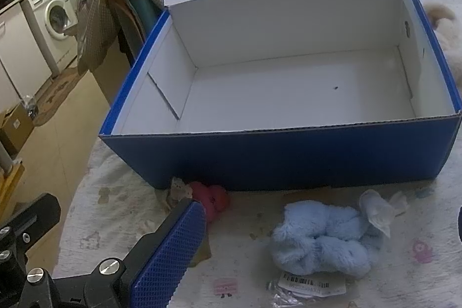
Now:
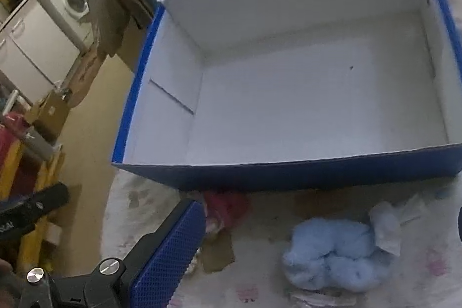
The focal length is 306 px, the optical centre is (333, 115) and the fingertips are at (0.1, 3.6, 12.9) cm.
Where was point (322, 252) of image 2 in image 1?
[314, 230]
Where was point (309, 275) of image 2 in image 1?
[301, 252]
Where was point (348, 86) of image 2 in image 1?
[332, 101]
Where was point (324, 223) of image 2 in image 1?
[317, 203]
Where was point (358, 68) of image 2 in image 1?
[342, 88]
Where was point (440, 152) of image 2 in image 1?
[431, 125]
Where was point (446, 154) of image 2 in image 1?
[430, 141]
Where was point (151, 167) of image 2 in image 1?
[148, 139]
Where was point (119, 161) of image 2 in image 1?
[107, 134]
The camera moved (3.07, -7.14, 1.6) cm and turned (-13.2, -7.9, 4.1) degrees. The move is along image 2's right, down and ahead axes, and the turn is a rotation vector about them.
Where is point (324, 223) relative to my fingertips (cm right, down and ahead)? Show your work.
Match in image 1: (317, 203)
Lens distortion: small
With the camera's turn undone = (317, 203) rotated by (13.2, 7.9, -4.1) degrees = (363, 130)
Parallax in y = 130 - 223 = -93 px
Pixels from centre = 130 - 115 = 15 px
Depth = (focal length × move down - pixels from centre × move ahead) / parallax = (306 × (-7.14) - 15 × 1.6) / (-93) = (-2184.84 - 24) / (-93) = -2208.84 / (-93) = 23.8 cm
Right of the camera ≈ -0.8 cm
Down from the camera ≈ 8.8 cm
From the fingertips = (right, down, depth) - fingertips = (-0.8, 8.8, 23.8) - (0.1, 3.6, 12.9) = (-0.9, 5.2, 10.9) cm
Between the fingers? no
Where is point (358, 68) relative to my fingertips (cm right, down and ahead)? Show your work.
Match in image 1: (342, 88)
Lens distortion: small
With the camera's turn undone = (342, 88) rotated by (13.2, 7.9, -4.1) degrees = (382, 11)
Parallax in y = 11 - 68 = -57 px
Pixels from centre = 11 - 115 = -104 px
Depth = (focal length × move down - pixels from centre × move ahead) / parallax = (306 × (-7.14) - (-104) × 1.6) / (-57) = (-2184.84 - (-166.4)) / (-57) = -2018.44 / (-57) = 35.4 cm
Right of the camera = (x - centre x) × depth / focal length = (358 - 333) × 35.4 / 306 = 2.9 cm
Down from the camera = (y - centre y) × depth / focal length = (68 - 115) × 35.4 / 306 = -5.4 cm
From the fingertips = (right, down, depth) - fingertips = (2.9, -5.4, 35.4) - (0.1, 3.6, 12.9) = (2.8, -9.0, 22.5) cm
Between the fingers? no
